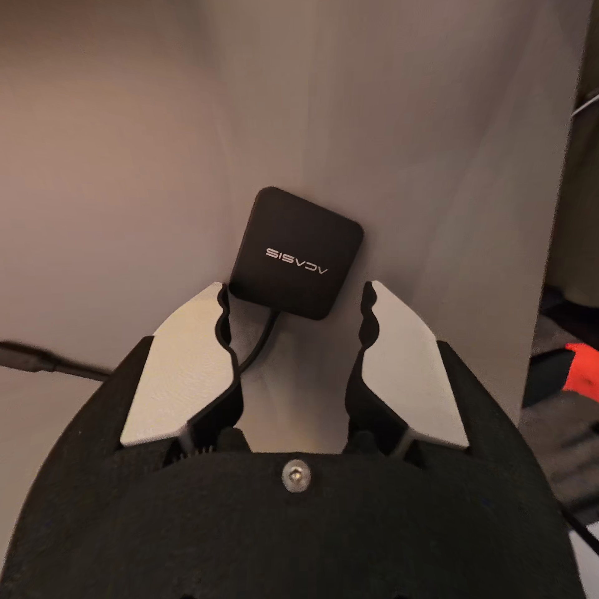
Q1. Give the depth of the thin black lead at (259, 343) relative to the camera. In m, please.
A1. The distance from the camera to the thin black lead at (259, 343) is 0.159 m.

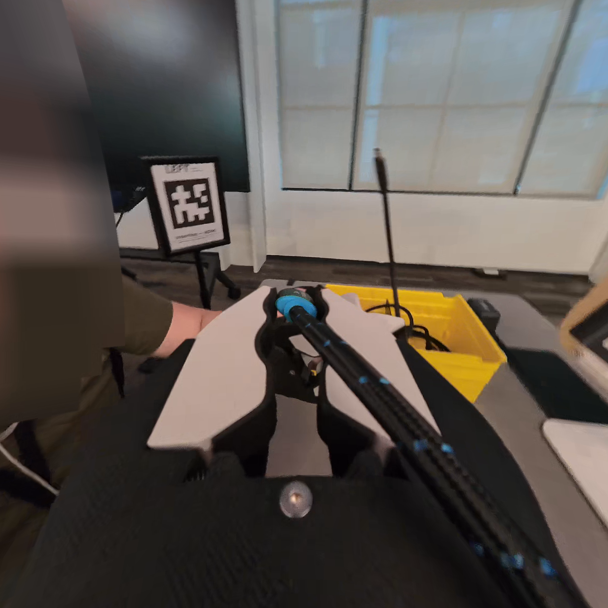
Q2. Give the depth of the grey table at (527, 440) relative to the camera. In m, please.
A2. The distance from the camera to the grey table at (527, 440) is 0.399 m.

